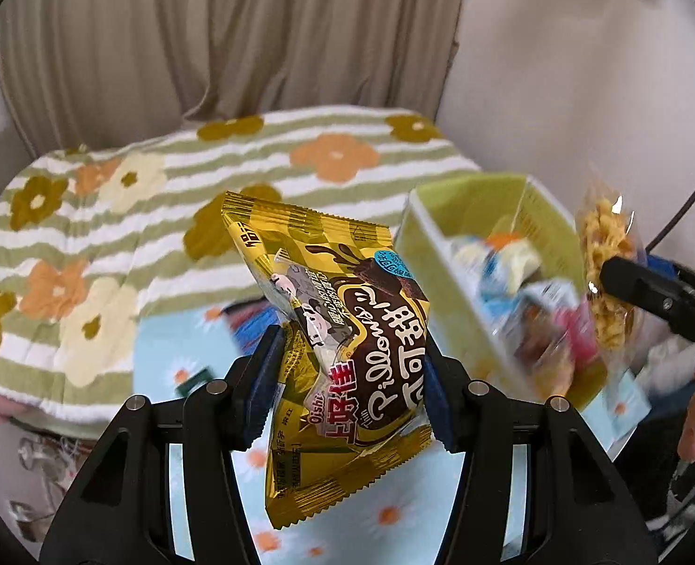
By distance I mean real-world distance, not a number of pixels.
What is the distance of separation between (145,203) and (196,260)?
1.144 feet

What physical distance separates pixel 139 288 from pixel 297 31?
1.118m

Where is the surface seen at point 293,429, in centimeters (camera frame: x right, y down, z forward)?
(-1.9, 5.3, 9.1)

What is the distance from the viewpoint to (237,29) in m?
0.734

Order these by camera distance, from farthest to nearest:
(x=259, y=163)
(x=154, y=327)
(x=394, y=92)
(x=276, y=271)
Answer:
(x=394, y=92) > (x=259, y=163) > (x=154, y=327) > (x=276, y=271)

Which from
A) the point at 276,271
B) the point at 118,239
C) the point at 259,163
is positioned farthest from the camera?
the point at 259,163

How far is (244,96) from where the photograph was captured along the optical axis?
1.011 meters

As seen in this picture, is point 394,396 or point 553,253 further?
point 553,253

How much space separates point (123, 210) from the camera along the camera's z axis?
0.689 metres

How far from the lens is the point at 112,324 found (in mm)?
488

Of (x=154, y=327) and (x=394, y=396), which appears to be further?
(x=154, y=327)

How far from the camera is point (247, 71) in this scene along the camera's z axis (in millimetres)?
903

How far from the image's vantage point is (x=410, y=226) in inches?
13.60

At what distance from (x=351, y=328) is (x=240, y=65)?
1270 millimetres

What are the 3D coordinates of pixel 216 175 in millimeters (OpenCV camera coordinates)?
(-423, -337, 806)

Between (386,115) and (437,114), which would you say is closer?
(386,115)

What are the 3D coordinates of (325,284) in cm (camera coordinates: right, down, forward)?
(-0.8, 0.1, 10.5)

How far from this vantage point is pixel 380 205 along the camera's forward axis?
0.789m

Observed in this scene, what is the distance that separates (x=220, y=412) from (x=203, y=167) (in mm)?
971

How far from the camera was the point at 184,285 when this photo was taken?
57.0 cm

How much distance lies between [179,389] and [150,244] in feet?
1.689

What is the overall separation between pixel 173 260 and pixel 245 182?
33.7 centimetres

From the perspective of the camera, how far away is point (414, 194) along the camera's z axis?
328 millimetres
